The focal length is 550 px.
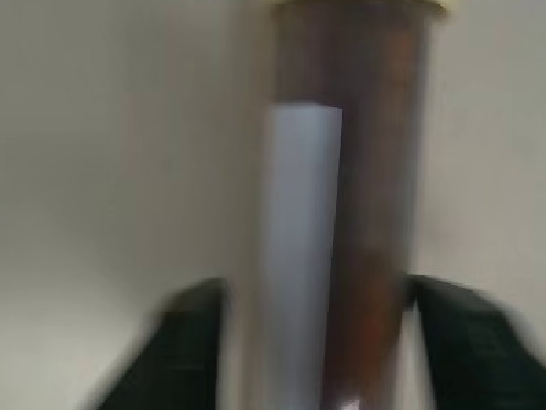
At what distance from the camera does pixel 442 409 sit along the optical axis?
8.3 centimetres

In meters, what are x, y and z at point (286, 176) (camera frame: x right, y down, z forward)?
(0.002, -0.005, 0.091)

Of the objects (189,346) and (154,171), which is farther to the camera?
(154,171)

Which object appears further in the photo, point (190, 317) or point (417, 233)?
point (417, 233)

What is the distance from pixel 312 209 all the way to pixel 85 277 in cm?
5.5

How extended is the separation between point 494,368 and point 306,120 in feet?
0.153

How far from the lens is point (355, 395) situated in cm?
9.5

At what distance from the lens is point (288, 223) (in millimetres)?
92

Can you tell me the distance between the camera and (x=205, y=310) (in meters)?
0.086

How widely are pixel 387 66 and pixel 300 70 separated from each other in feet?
0.046

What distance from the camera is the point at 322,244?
0.090 meters

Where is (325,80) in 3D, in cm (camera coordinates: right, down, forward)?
(0.8, -2.0, 8.9)

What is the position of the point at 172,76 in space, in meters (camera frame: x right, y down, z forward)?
(-0.020, -0.026, 0.111)

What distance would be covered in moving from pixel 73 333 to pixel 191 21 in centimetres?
7.0

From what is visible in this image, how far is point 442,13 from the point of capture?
95 millimetres

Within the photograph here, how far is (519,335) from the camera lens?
78mm

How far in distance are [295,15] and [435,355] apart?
0.060m

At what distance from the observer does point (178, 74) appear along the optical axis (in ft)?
0.365

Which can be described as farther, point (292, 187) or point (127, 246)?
point (127, 246)

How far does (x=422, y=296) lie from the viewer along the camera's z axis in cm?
9.2

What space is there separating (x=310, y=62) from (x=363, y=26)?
0.010 m
